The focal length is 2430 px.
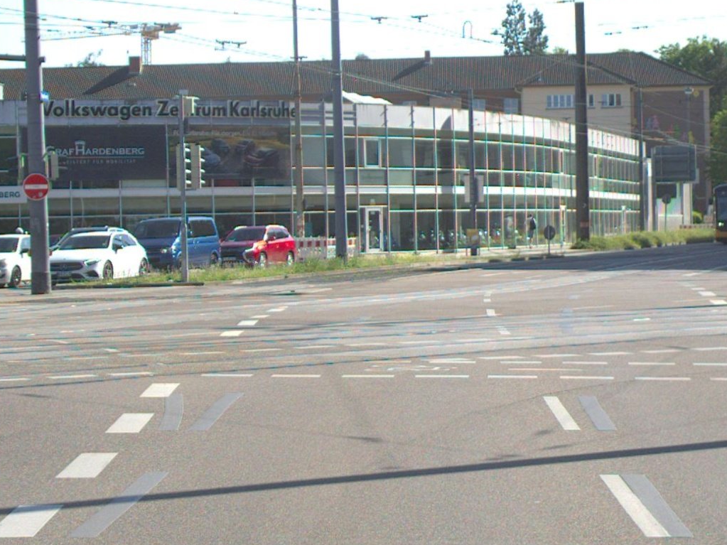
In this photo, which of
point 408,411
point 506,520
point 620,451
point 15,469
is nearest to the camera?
point 506,520

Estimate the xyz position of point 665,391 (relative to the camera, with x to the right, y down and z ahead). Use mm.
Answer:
(2725, 1066, 21976)

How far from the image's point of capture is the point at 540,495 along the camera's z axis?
14193 millimetres

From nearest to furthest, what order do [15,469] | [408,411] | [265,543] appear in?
1. [265,543]
2. [15,469]
3. [408,411]

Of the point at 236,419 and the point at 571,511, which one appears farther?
the point at 236,419

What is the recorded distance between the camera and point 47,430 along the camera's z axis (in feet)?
60.1

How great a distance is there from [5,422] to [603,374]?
269 inches

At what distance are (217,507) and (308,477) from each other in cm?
167

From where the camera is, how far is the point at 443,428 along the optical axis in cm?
1852

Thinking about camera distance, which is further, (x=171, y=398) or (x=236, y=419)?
(x=171, y=398)

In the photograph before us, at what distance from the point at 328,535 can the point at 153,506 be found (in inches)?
62.8

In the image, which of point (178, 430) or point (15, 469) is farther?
point (178, 430)

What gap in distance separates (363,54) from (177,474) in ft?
203

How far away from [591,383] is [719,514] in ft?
29.6

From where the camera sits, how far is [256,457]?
16379 millimetres

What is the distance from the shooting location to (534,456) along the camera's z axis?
54.0ft

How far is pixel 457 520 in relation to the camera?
13.1 meters

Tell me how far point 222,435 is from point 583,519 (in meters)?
5.23

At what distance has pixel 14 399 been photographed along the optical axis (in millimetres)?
20823

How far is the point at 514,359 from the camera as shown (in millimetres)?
25518

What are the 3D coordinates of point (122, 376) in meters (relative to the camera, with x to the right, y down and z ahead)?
(-2.31, 0.99, 23.37)

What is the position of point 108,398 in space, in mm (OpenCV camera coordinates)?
(-2175, 1071, 20758)

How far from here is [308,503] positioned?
45.2ft
